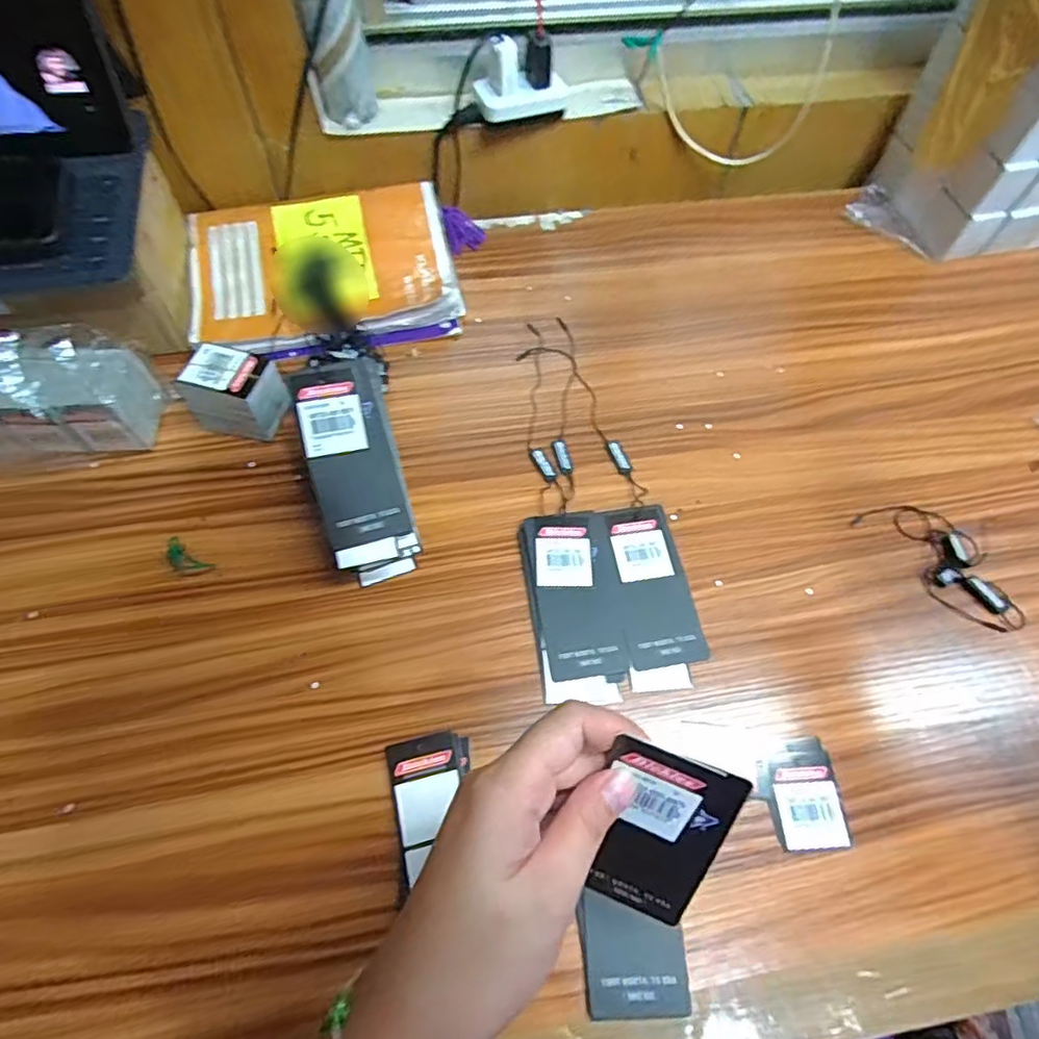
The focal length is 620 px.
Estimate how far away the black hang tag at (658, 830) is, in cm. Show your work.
Opposite edges: (688, 758), (623, 905)
True size: about 6.4 cm
Size in the image = sqrt((688 - 623)^2 + (905 - 758)^2) = 161 px
Depth = focal length * true size / size in the image = 620 * 6.4 / 161 = 24.6 cm
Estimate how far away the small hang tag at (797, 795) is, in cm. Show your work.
Opposite edges: (783, 741), (813, 852)
True size: about 6.5 cm
Size in the image = sqrt((813 - 783)^2 + (852 - 741)^2) = 115 px
Depth = focal length * true size / size in the image = 620 * 6.5 / 115 = 35.0 cm
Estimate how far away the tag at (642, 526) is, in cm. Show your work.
Opposite edges: (566, 323), (640, 691)
True size: about 26.2 cm
Size in the image = sqrt((640 - 566)^2 + (691 - 323)^2) = 375 px
Depth = focal length * true size / size in the image = 620 * 26.2 / 375 = 43.3 cm
